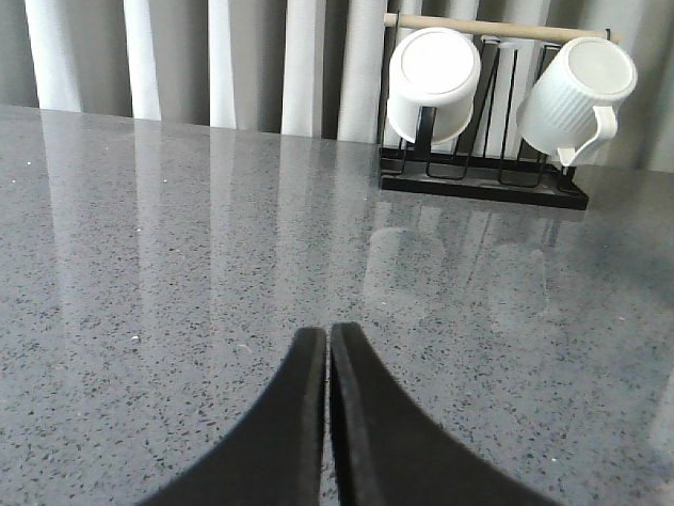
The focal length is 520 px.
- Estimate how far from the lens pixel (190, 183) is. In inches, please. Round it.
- The depth is 21 inches.
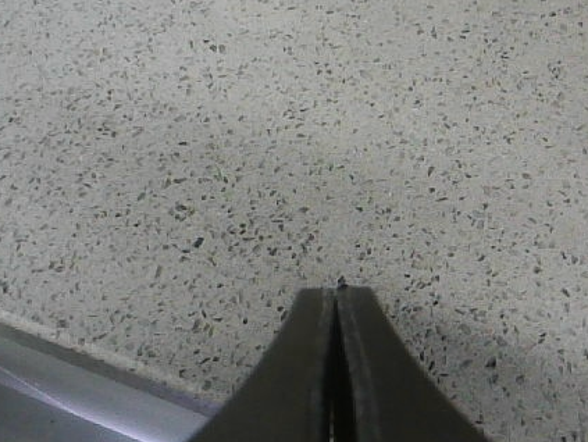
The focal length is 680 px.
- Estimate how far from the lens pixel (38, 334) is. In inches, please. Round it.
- The depth is 9 inches.
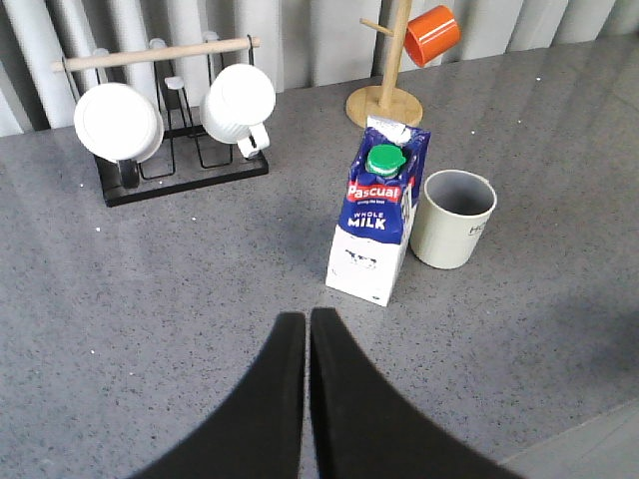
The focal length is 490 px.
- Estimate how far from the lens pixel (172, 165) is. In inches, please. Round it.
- The depth is 28 inches.
